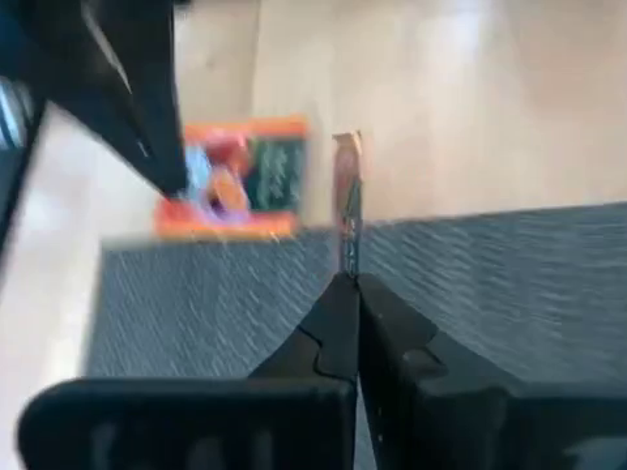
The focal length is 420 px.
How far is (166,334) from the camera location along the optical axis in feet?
0.650

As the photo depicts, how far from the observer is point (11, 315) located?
0.736 ft

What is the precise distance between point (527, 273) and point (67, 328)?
21.7 cm

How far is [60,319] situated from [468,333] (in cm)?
19.7

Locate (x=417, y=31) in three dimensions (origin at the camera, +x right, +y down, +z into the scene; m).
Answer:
(0.056, -0.110, 0.230)

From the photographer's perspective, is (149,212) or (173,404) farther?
(149,212)

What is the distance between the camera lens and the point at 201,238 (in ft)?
0.701

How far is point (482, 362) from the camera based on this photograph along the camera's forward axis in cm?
6.6

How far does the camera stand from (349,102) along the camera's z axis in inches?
8.77

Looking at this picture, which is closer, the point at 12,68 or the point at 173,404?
the point at 173,404

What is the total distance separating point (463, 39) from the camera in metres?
0.221

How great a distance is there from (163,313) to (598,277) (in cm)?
18.7

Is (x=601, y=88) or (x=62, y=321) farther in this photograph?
(x=62, y=321)

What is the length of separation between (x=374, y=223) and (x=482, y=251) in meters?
0.048

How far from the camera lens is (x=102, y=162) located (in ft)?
0.819

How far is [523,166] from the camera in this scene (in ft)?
0.617

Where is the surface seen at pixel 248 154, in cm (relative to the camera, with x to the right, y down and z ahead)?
(-3.4, -4.2, 22.3)

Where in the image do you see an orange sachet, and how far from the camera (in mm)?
[348, 196], 203 mm
